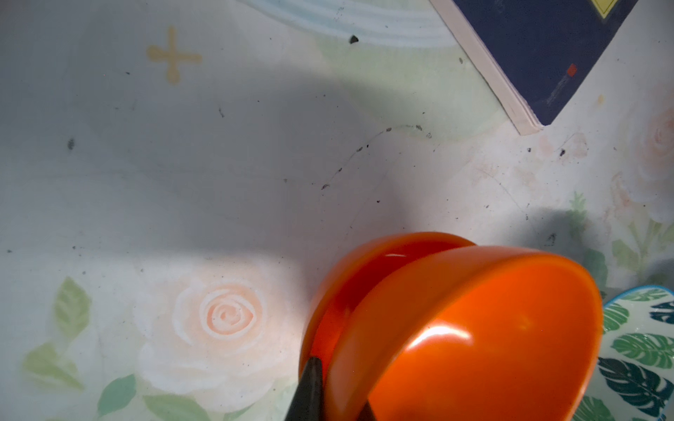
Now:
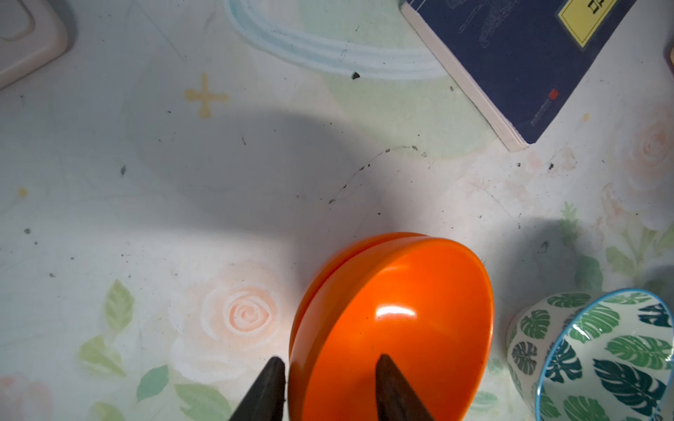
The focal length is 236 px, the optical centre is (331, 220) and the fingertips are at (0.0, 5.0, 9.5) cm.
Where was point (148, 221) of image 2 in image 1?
[105, 206]
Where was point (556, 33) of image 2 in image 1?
[577, 1]
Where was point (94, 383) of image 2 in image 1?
[45, 398]
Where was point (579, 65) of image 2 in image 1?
[599, 39]
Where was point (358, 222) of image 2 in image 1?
[355, 211]
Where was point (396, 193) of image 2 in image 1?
[397, 179]
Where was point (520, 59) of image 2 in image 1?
[538, 29]
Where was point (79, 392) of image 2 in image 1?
[26, 409]
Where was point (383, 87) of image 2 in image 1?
[384, 55]
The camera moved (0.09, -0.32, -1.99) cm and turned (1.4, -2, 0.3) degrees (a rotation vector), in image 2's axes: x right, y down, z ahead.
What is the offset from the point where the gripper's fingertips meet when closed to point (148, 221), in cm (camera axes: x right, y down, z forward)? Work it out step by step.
Same point in image 1: (105, 206)
Lens distortion: small
Corrected for the turn = (105, 206) rotated by (-1.4, 2, -0.3) degrees = (120, 213)
Parallax in x = 120 - 148 = -28 px
Pixels from centre = 120 - 331 = -211 px
Depth = (focal length * move right - pixels from centre * move ahead) / parallax = (236 * 0.09 - (-211) * (-1.99)) / (-28) = (21.24 - 419.89) / (-28) = -398.65 / (-28) = 14.2 cm
Right of the camera = (x - centre x) * depth / focal length = (148 - 331) * 14.2 / 236 = -11.0 cm
Down from the camera = (y - centre y) * depth / focal length = (221 - 220) * 14.2 / 236 = 0.1 cm
Offset = (right, down, depth) - fingertips = (-11.0, 0.1, 14.2) - (0.0, 5.0, 9.5) = (-11.0, -4.9, 4.7) cm
Would closing now pinch that exact spot? no
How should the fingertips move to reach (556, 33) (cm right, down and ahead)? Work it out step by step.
Same point in image 1: (577, 1)
Lens distortion: small
Corrected for the turn = (577, 1) rotated by (-1.4, 2, -0.3) degrees = (588, 2)
Parallax in x = 588 - 556 = 32 px
Pixels from centre = 588 - 331 = 257 px
Depth = (focal length * move right - pixels from centre * move ahead) / parallax = (236 * 0.09 - 257 * (-1.99)) / 32 = (21.24 - (-511.43)) / 32 = 532.67 / 32 = 16.6 cm
Right of the camera ≈ 15.8 cm
Down from the camera ≈ -12.4 cm
Offset = (right, down, depth) - fingertips = (15.8, -12.4, 16.6) - (0.0, 5.0, 9.5) = (15.8, -17.4, 7.1) cm
Would closing now pinch that exact spot? no
